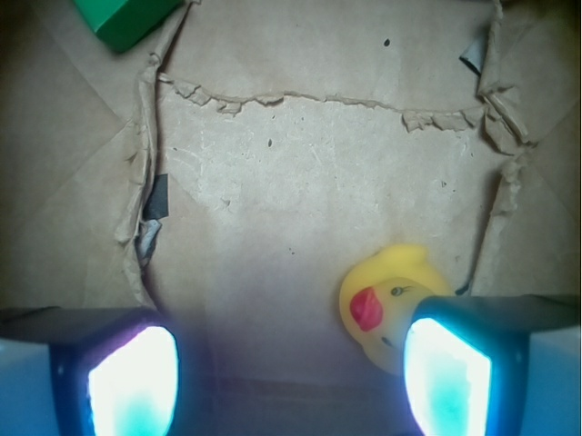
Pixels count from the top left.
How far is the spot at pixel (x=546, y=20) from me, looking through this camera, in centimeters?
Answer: Approximately 8.7 centimeters.
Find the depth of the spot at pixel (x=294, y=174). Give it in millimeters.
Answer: 96 millimeters.
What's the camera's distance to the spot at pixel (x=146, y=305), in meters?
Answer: Depth: 0.089 meters.
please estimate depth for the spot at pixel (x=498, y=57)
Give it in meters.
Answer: 0.087 meters, roughly.
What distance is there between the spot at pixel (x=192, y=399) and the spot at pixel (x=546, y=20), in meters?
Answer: ~0.173 meters
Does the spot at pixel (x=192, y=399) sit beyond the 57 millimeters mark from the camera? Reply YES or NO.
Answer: YES
